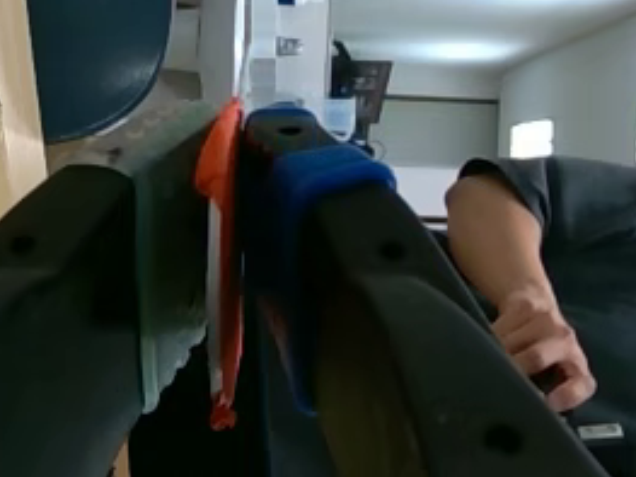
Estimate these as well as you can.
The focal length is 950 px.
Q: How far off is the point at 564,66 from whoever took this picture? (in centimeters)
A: 304.3 centimeters.
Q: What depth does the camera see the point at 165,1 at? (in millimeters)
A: 622 millimeters.
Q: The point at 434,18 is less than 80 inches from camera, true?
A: Nope.
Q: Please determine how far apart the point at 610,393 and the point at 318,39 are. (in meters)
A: 1.753 meters.
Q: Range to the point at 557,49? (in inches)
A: 120.2 inches.
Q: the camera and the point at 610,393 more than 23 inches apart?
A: Yep.
